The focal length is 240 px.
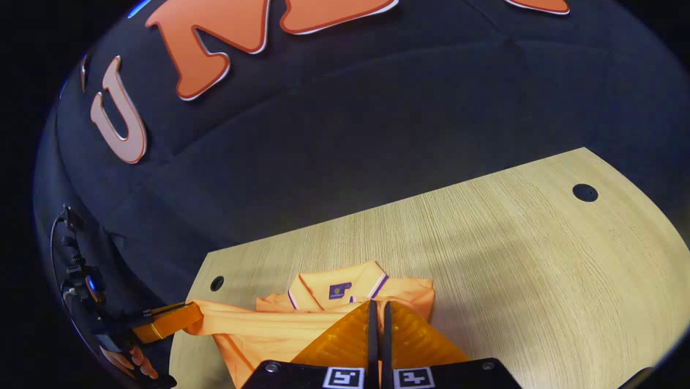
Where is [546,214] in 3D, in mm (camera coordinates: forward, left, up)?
(272, -316, -31)

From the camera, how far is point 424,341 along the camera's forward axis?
8.4cm

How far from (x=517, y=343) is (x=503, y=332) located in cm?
2.7

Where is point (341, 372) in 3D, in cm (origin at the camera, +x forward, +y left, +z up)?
(6.0, 0.4, -6.9)

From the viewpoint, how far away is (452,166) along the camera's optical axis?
1.303 ft

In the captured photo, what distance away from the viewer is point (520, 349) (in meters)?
0.147

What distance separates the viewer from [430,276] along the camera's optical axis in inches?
11.49

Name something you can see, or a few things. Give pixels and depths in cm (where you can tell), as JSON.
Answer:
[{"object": "light wood table", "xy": [529, 287], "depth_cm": 20.4}, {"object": "collar", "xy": [339, 290], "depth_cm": 34.6}, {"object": "shirt", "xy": [287, 335]}]

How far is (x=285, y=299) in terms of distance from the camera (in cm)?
36.7

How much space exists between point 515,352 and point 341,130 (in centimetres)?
41.7

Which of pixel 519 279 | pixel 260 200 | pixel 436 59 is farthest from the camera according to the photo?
pixel 260 200

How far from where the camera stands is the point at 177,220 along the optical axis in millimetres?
516

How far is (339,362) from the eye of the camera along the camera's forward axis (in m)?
0.072

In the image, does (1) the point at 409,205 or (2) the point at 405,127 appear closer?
(2) the point at 405,127

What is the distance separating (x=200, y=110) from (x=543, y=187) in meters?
0.621

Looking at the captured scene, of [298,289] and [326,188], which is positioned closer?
[298,289]

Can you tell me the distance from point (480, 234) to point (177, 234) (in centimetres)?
71.9

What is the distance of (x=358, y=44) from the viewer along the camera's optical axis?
25.4 cm
